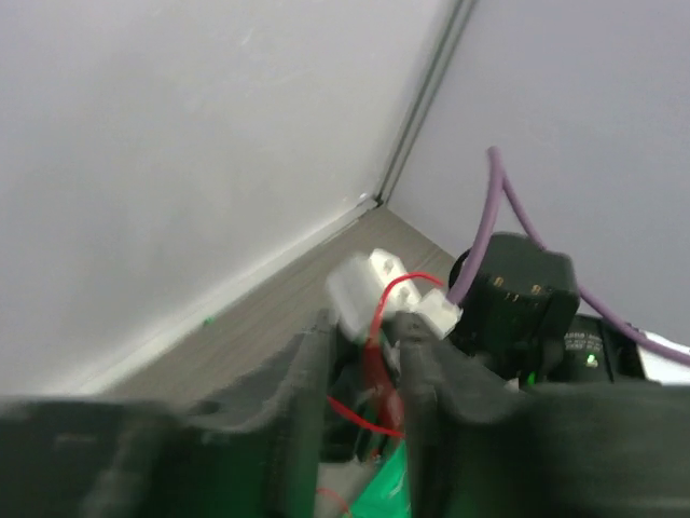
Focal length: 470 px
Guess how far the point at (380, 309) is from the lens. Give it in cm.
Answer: about 22.6 centimeters
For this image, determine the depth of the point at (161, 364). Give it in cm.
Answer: about 60.6 centimeters
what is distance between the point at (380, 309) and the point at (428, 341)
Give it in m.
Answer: about 0.116 meters
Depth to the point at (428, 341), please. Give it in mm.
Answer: about 110 millimeters
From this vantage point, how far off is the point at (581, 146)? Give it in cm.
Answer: about 71.3 centimeters
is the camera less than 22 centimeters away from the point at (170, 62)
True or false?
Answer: false
